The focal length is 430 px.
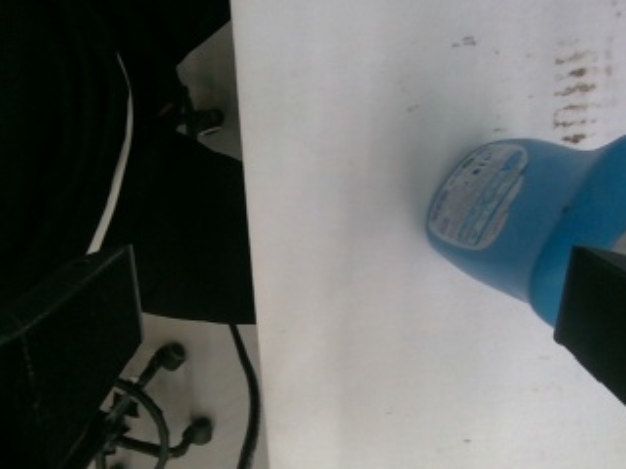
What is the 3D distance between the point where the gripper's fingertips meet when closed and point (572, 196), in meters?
0.103

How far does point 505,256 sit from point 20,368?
178 mm

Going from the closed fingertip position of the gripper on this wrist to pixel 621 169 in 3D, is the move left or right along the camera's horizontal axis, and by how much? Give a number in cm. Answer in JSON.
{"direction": "right", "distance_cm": 10.2}

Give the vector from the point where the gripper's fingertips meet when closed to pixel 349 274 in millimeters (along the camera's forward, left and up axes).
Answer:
(207, -20, -22)

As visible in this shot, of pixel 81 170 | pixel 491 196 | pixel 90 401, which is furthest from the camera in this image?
pixel 81 170

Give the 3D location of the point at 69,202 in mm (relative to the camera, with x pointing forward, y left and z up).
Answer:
(348, 202, 27)

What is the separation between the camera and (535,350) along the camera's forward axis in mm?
330

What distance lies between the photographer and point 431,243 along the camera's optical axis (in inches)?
11.89

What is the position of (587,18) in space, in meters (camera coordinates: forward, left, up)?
(0.289, -0.187, 0.147)

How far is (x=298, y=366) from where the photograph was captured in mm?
330

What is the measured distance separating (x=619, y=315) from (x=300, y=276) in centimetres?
24.8

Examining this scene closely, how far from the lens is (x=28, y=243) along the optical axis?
33.4cm

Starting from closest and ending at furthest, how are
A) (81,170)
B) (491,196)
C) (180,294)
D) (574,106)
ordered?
(491,196)
(574,106)
(81,170)
(180,294)

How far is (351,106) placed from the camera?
0.299m

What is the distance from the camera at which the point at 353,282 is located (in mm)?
320

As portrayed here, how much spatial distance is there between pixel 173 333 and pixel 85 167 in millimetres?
758

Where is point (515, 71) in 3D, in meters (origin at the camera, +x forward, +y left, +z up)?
(0.295, -0.141, 0.113)

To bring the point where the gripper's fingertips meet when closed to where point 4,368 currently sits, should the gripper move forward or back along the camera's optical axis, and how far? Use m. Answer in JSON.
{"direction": "back", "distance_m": 0.056}

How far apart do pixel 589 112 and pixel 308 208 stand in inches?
8.28

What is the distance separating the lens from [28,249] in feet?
1.104

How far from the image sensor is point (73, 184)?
0.346 metres

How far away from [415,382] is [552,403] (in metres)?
0.112

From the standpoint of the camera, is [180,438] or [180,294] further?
[180,438]

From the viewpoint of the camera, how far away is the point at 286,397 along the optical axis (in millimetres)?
334

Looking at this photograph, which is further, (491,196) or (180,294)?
(180,294)

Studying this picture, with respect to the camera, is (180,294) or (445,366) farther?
(180,294)

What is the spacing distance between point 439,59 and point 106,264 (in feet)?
0.912
